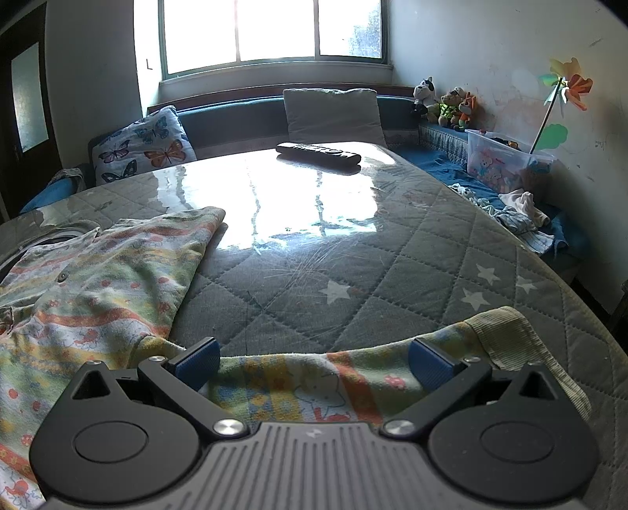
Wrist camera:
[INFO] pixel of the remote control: (318, 152)
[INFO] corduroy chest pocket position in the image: not visible
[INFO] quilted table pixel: (353, 275)
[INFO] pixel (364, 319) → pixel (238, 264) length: 4.4 inches
